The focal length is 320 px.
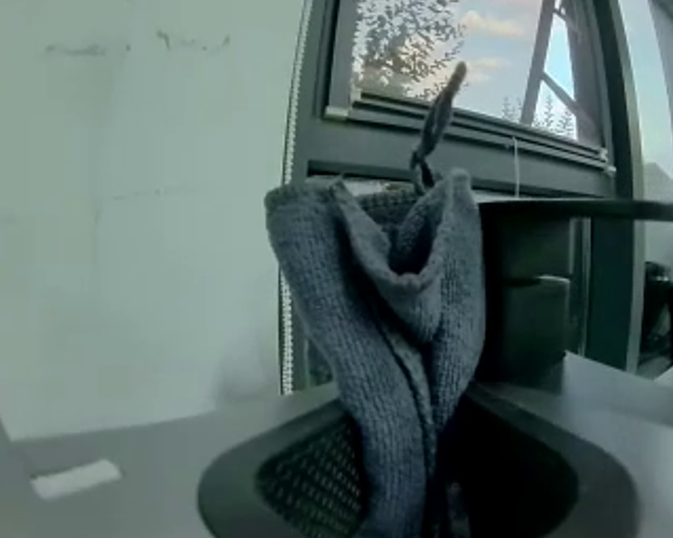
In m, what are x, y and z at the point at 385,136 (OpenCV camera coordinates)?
(0.069, -0.207, 0.467)

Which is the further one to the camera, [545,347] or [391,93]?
[391,93]

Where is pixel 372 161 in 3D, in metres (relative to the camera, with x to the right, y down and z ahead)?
(0.051, -0.164, 0.469)

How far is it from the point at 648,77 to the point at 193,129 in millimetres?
1491

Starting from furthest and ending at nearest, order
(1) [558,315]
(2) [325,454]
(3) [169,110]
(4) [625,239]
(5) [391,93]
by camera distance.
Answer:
(4) [625,239], (5) [391,93], (3) [169,110], (1) [558,315], (2) [325,454]

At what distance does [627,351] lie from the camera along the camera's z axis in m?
0.590

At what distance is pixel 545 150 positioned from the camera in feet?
1.715

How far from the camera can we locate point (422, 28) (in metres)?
0.497

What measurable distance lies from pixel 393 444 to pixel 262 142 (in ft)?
0.502

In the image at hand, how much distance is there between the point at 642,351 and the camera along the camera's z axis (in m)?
0.813

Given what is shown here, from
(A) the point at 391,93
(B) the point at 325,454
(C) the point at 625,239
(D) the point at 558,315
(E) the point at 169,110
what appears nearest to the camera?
(B) the point at 325,454

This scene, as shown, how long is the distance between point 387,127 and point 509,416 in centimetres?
47.4

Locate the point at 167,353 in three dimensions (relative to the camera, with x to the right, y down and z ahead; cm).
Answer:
(-9.0, 4.5, 16.8)

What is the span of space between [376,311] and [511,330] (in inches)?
1.94

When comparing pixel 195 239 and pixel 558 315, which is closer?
pixel 558 315

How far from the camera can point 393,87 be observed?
48.3 cm

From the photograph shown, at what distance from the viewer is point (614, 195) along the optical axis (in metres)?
0.584

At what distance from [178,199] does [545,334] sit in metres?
0.181

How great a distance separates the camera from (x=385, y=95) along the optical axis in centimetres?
46.2

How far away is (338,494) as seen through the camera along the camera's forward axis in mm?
85

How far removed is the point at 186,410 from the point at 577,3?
117.4 cm

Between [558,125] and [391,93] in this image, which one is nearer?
[391,93]

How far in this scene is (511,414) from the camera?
73 millimetres
